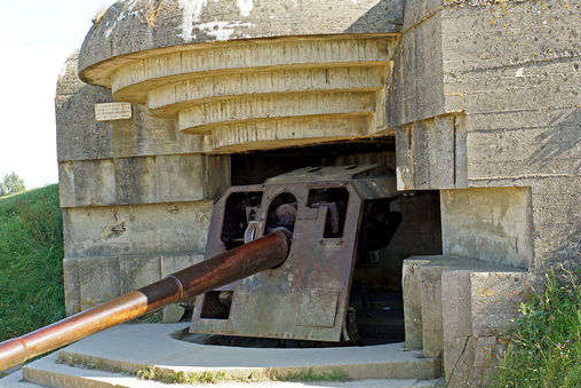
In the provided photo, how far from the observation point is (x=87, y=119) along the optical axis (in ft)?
22.8

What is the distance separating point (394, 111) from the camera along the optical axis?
5.05 meters

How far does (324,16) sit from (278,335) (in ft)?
6.93

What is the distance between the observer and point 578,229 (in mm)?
3983

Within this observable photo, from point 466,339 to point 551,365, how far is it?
1.98 feet

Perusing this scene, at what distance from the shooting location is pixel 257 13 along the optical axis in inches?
192

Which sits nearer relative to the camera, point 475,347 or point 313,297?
point 475,347

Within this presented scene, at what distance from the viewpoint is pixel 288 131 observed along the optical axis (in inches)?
223

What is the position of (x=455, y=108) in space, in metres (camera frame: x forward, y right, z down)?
(4.26, 0.90, -0.47)

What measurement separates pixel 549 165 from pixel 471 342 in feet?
3.35

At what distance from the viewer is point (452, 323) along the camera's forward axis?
4.21 metres

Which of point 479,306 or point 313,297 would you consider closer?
point 479,306

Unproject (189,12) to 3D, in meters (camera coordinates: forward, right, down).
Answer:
(5.04, -0.64, -1.15)

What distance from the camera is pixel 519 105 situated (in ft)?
13.5

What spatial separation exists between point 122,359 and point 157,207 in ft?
7.16

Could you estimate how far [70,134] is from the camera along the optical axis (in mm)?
6994

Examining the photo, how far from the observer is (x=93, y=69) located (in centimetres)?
579

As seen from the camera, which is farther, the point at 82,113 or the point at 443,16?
the point at 82,113

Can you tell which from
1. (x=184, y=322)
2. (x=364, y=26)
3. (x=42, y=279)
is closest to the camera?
(x=364, y=26)

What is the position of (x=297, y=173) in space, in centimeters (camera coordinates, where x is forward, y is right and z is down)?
(640, 6, -17)

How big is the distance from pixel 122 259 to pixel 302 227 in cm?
210

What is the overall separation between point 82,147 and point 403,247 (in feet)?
10.5

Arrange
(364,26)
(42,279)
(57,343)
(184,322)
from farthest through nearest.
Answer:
(42,279), (184,322), (364,26), (57,343)
